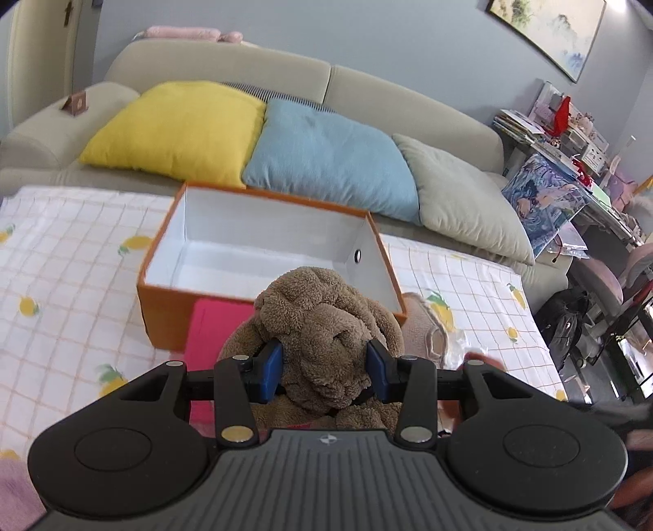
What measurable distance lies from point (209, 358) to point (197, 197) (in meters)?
0.283

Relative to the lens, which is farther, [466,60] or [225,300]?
[466,60]

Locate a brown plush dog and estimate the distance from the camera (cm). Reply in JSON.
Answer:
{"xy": [326, 326], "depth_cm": 13.8}

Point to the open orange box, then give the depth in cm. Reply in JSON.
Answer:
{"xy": [163, 314], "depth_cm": 28.3}

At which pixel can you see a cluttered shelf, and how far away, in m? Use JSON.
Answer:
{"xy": [571, 163], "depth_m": 0.966}

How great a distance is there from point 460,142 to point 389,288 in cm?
122.6

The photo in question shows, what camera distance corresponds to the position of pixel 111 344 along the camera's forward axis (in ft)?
0.999

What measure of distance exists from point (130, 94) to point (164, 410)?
1.255 meters

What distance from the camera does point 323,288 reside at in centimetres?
15.2

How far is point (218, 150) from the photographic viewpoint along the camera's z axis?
56.4 centimetres

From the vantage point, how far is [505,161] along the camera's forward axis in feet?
4.590

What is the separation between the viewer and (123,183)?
544mm

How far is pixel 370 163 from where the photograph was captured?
680 millimetres

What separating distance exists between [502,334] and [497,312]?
2.53 inches

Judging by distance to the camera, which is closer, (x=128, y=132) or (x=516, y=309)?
(x=128, y=132)

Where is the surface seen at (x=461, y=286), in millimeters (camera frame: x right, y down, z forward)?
(293, 32, 619)

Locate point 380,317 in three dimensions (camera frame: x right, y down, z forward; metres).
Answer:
(0.029, 0.024, 0.161)

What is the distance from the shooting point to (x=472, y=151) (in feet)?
4.229

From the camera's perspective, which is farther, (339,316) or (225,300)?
(225,300)

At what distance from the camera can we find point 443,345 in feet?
1.116
